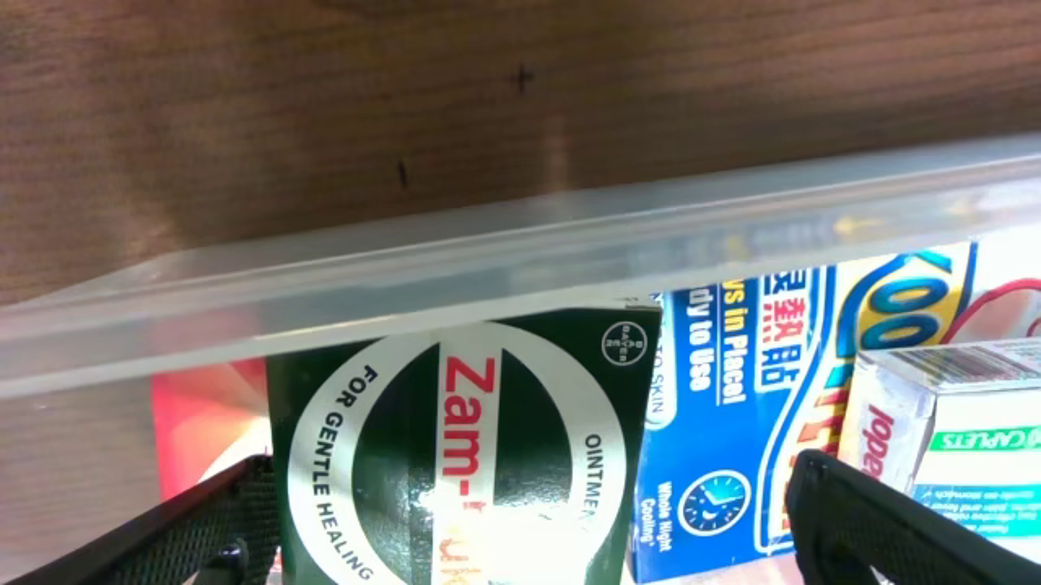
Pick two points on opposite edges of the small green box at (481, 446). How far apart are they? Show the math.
True size ≈ 5.8 cm
Edges: (275, 446), (638, 446)
Apparent size = 638 − 275 = 363 px
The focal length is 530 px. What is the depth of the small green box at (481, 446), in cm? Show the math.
Depth = focal length × true size ÷ apparent size = 530 × 5.8 ÷ 363 = 8.5 cm
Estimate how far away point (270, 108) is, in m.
0.13
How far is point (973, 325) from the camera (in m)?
0.13
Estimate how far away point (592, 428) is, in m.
0.09
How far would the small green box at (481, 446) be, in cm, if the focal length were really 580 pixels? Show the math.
Depth = focal length × true size ÷ apparent size = 580 × 5.8 ÷ 363 = 9.3 cm
